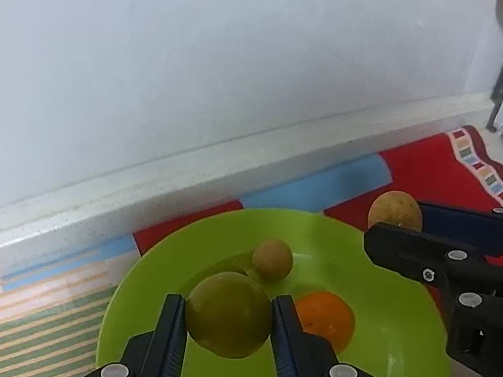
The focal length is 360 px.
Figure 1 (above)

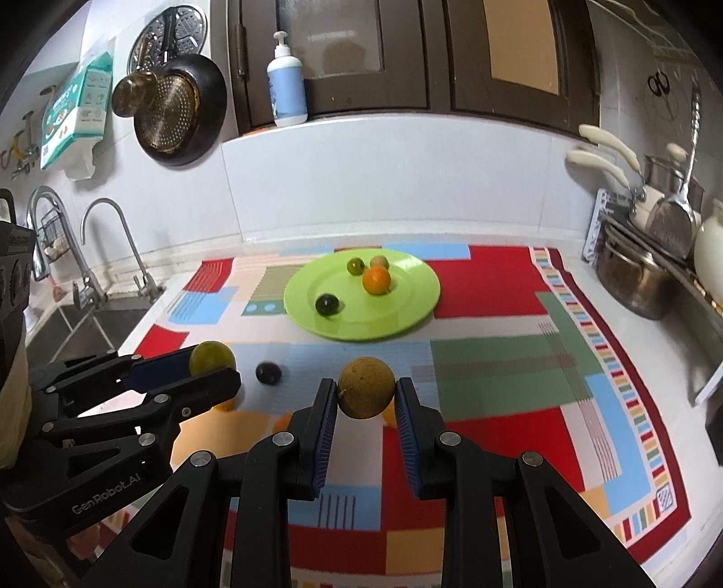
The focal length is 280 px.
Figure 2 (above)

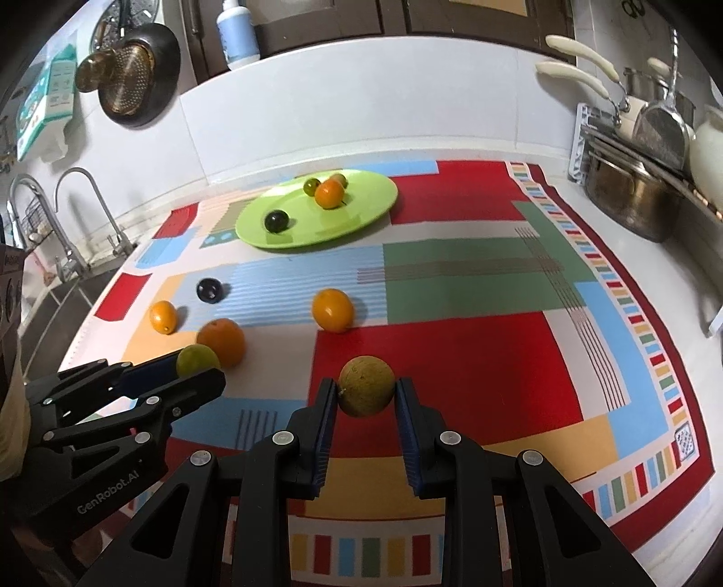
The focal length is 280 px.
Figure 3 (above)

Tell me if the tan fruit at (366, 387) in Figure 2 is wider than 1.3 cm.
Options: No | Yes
Yes
